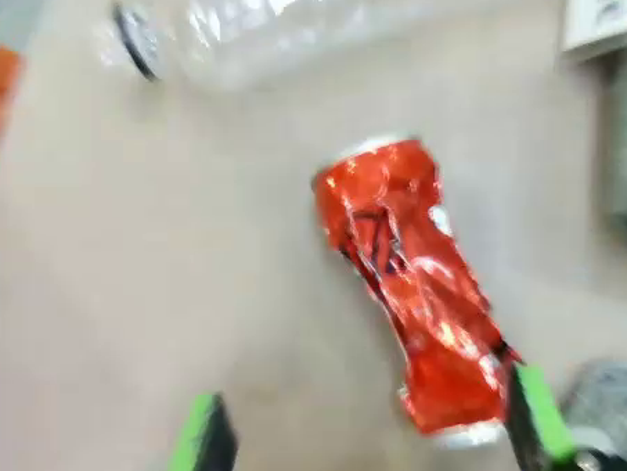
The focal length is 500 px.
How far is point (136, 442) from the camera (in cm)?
23.5
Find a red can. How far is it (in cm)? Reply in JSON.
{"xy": [414, 294], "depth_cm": 19.3}
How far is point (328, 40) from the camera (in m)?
0.242
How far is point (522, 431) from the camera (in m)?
0.123
